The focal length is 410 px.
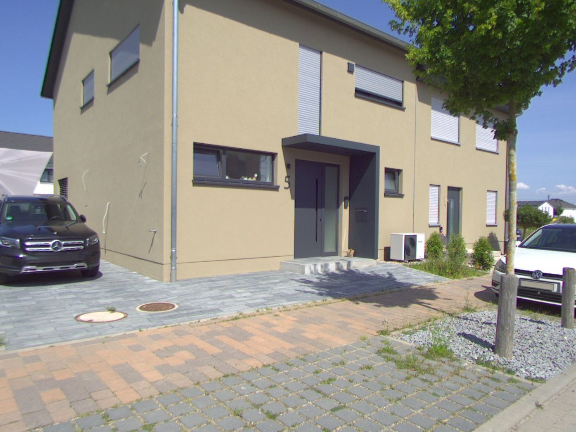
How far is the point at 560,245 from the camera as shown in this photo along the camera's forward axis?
8832mm

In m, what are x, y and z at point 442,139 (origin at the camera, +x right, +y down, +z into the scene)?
(5.30, -2.54, 14.41)

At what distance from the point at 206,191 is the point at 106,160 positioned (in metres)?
4.06

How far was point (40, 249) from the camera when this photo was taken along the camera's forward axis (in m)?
7.14

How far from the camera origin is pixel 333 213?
11462 mm

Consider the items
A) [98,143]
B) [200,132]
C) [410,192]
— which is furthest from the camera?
[410,192]

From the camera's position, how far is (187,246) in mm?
8249

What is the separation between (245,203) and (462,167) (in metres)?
9.57

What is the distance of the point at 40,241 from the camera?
7121mm

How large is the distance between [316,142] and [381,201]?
364 centimetres

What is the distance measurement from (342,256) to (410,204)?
12.4 ft

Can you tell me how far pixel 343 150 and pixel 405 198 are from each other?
3432 mm

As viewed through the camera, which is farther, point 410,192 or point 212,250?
point 410,192

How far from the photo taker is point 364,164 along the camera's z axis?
36.2 ft

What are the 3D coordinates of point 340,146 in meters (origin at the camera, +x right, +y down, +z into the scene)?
(1.29, -1.64, 10.15)

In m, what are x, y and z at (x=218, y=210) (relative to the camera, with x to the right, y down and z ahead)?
(-1.49, -0.12, 8.69)

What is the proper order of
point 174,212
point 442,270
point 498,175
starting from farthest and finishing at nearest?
point 498,175 → point 442,270 → point 174,212

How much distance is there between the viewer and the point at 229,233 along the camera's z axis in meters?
8.90

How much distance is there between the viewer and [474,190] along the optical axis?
15.9m

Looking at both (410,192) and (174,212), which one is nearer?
(174,212)

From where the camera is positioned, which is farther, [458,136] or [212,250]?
[458,136]

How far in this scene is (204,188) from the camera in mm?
8482

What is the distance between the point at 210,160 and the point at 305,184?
3.48 metres
